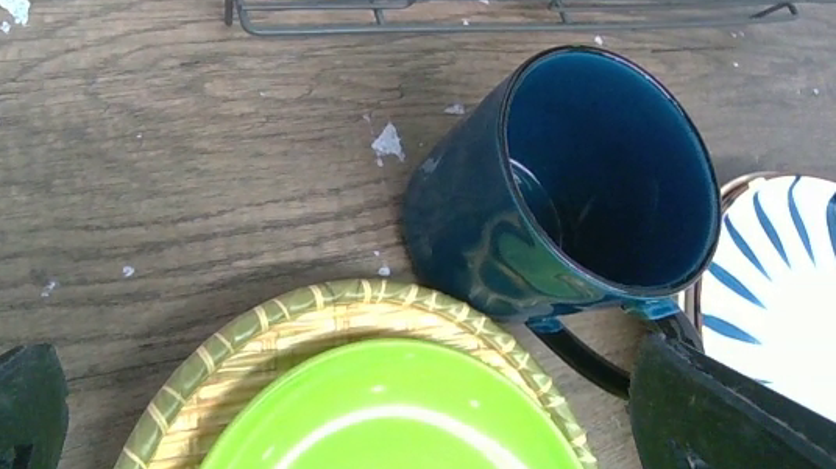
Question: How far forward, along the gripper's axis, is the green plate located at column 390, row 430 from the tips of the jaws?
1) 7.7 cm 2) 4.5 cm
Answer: 1) 7.7 cm

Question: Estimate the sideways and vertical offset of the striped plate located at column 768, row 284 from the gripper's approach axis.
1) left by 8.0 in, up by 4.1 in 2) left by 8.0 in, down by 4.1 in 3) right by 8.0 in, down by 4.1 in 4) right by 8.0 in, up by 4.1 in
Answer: 3) right by 8.0 in, down by 4.1 in

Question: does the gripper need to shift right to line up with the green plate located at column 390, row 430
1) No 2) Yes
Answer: 2) Yes

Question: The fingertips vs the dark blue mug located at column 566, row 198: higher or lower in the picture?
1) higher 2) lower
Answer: 2) lower

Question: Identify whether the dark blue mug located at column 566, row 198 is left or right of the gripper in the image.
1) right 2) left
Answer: 1) right

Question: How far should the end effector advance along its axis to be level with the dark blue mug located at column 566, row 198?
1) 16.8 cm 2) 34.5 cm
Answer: 1) 16.8 cm

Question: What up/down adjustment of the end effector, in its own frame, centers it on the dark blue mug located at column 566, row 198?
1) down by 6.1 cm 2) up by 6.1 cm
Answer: 1) down by 6.1 cm

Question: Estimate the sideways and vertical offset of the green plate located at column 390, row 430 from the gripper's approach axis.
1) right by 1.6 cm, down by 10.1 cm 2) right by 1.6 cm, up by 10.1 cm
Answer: 1) right by 1.6 cm, down by 10.1 cm

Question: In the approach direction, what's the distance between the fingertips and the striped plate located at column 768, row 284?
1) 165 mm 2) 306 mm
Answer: 1) 165 mm

